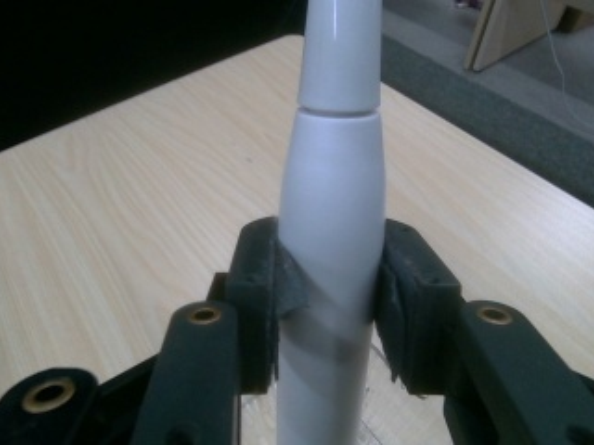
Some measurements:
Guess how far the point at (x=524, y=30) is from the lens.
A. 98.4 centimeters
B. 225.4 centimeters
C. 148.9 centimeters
C. 148.9 centimeters

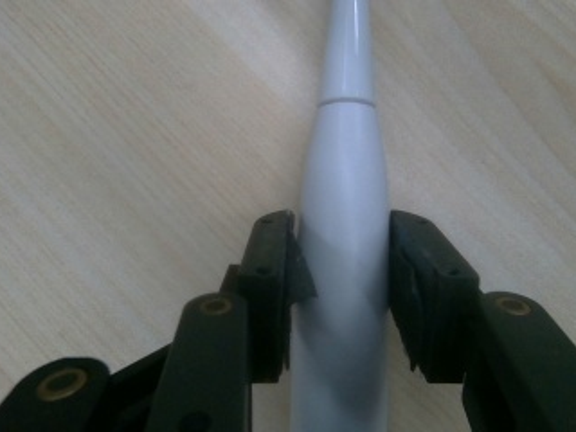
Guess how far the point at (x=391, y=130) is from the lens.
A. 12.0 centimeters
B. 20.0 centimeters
A. 12.0 centimeters

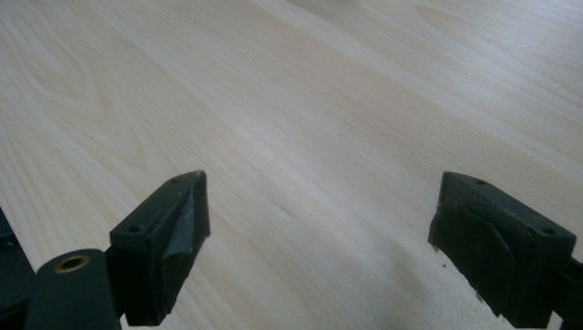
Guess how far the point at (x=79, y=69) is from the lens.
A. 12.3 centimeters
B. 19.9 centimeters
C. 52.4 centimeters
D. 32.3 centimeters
B. 19.9 centimeters

